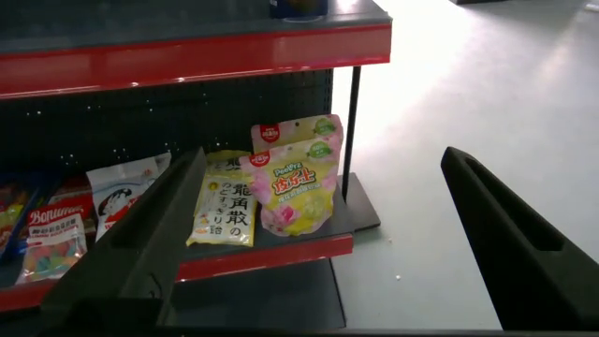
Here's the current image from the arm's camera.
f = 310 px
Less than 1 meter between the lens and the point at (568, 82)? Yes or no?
no
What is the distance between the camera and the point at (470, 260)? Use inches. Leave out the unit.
45
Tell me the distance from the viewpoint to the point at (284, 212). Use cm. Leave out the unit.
58
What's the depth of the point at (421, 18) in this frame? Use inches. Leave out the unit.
101
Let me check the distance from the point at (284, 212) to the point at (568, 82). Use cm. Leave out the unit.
228
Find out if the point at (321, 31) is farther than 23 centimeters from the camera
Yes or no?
yes
